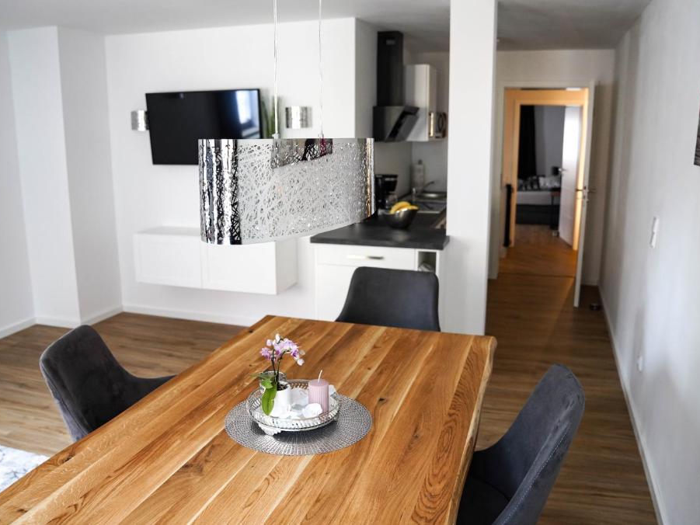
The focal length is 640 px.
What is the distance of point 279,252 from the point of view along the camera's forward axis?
192 inches

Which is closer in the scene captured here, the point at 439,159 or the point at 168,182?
the point at 168,182

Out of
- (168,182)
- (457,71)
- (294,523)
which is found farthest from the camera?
(168,182)

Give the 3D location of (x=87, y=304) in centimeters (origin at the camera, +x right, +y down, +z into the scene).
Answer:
(-222, 36, 541)

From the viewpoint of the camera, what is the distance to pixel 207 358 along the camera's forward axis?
2578 mm

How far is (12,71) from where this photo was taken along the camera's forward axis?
510cm

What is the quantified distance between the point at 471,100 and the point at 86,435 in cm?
305

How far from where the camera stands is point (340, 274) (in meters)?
4.26

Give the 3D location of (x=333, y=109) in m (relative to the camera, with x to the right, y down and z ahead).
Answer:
(-0.12, -1.15, 4.81)

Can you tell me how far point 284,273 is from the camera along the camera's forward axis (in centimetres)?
500

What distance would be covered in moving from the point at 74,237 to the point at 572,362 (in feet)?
13.1

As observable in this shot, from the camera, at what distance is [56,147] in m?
5.08

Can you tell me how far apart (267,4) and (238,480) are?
10.9ft

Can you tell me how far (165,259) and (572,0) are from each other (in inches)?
138

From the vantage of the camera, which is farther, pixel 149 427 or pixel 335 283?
pixel 335 283

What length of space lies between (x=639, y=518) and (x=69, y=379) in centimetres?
237

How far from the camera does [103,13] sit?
172 inches

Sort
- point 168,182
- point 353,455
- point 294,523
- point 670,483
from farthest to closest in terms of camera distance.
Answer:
point 168,182, point 670,483, point 353,455, point 294,523

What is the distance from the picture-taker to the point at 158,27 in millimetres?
4981

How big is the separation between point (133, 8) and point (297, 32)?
47.9 inches

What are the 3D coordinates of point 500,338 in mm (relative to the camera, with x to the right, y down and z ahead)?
(1179, 599, 5073)

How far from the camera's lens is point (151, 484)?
5.37ft

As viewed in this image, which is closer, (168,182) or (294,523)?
(294,523)
